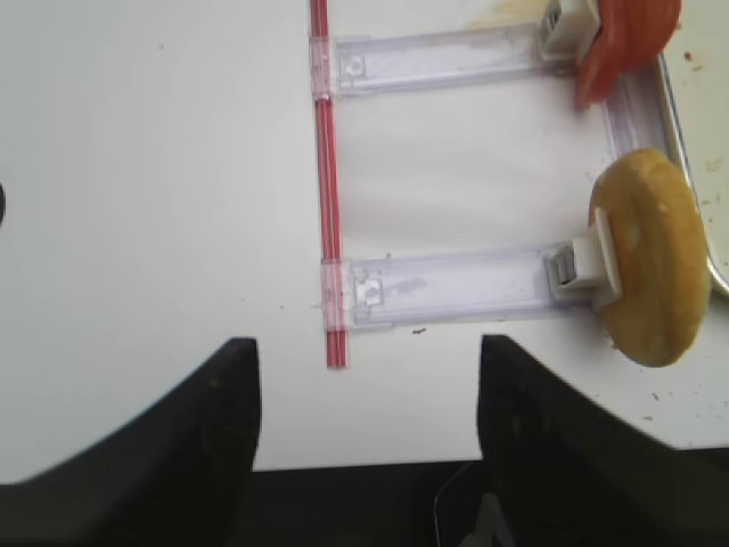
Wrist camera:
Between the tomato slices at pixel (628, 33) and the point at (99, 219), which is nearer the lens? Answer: the tomato slices at pixel (628, 33)
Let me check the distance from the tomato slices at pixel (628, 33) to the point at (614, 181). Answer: 3.4 in
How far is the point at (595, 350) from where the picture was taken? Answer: 11.3 in
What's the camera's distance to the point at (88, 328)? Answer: 12.1 in
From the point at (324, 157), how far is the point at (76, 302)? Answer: 6.3 in
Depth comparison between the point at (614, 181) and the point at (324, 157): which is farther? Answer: the point at (324, 157)
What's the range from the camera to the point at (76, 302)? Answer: 12.3 in
